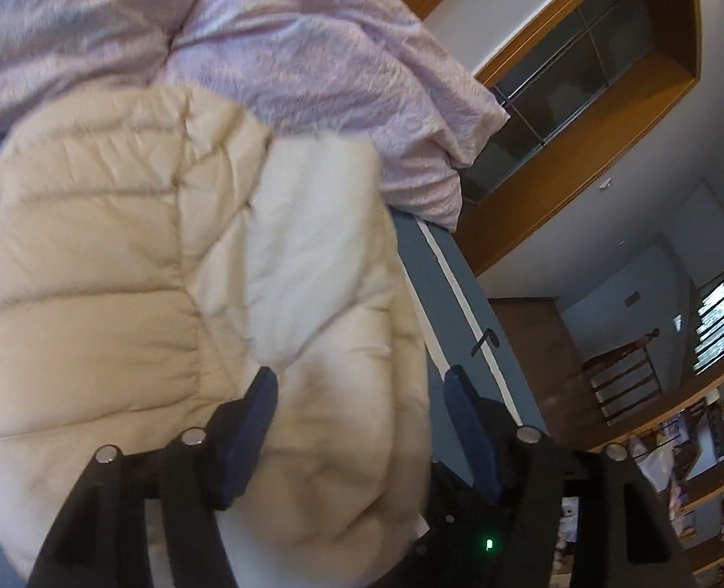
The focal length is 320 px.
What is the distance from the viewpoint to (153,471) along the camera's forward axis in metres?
0.06

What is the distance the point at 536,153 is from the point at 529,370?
1.67m

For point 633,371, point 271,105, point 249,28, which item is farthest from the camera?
point 633,371

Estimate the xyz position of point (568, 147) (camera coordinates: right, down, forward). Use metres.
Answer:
(0.983, -0.696, 1.197)

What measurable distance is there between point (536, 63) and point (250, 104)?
3.708 ft

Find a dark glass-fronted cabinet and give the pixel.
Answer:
[574, 82]

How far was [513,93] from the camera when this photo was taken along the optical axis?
974 mm

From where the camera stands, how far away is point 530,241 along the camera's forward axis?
1.50 m

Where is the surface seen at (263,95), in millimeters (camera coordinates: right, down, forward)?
(-117, -235, 320)

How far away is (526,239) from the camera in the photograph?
4.750ft

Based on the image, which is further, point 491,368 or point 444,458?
point 491,368

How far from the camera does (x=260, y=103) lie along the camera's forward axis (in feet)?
1.07

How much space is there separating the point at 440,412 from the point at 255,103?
0.42m

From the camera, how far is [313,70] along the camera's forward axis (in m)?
0.32

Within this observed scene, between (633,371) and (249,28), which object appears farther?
(633,371)

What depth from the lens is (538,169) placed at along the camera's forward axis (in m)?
1.34

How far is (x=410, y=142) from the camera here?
41.9 centimetres

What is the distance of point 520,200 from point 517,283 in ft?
2.73
